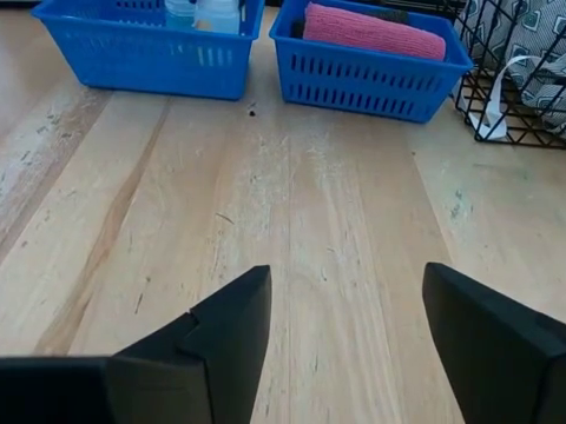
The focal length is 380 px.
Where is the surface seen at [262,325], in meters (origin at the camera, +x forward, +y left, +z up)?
(0.092, 0.005, -0.027)

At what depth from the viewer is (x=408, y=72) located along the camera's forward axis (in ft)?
0.914

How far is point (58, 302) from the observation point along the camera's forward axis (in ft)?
0.588

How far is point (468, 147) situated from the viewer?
296mm

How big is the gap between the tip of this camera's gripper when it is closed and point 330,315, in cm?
8.1

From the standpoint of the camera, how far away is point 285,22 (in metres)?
0.309

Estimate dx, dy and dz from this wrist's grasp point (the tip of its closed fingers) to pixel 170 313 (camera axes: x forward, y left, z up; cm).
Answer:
(7.0, 7.0, -2.7)

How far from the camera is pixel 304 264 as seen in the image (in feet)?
0.668

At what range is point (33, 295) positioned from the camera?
18.1cm

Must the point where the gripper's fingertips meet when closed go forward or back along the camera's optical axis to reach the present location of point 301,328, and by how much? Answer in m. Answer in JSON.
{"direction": "forward", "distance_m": 0.069}

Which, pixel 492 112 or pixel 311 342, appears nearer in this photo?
pixel 311 342

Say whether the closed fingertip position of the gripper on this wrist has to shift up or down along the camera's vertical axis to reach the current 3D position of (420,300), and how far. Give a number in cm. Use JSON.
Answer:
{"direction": "down", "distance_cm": 2.7}

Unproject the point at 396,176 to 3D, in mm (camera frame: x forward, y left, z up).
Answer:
(264, -80, 25)

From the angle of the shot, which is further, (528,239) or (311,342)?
(528,239)

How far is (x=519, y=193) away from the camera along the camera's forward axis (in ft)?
0.852

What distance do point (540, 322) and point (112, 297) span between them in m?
0.172

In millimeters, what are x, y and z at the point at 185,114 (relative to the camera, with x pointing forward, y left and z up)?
(296, 73, 74)

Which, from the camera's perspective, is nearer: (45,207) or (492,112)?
(45,207)

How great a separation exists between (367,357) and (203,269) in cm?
9.0

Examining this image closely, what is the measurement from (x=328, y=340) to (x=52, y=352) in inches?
4.55

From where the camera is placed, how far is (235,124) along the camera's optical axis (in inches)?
11.53

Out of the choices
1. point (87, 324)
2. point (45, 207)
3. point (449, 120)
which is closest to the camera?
point (87, 324)

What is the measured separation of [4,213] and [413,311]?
22.1cm

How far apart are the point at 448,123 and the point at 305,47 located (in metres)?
0.141

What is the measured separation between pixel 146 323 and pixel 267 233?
7.7cm

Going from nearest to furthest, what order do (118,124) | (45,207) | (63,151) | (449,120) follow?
(45,207) < (63,151) < (118,124) < (449,120)

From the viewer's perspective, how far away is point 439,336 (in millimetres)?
92
